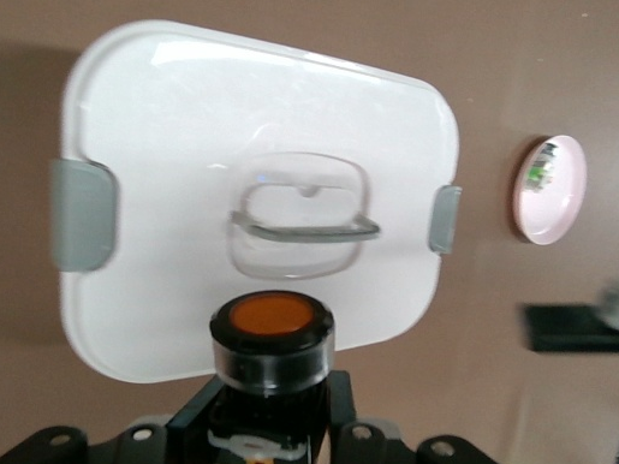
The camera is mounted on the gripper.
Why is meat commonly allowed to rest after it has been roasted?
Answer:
Resting allows the meat to retain more of its juices when it is carved.
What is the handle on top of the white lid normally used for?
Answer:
Lifting or carrying
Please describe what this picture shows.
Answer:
The picture shows a white lidded container with grey side clips and a grey handle on a brown surface, with a small pink dish to its right and a black device with a round orange top in the foreground.
Camera distance of the switch at x=272, y=345?
Answer:
4.5 in
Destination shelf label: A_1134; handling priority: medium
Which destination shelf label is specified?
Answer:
A_1134
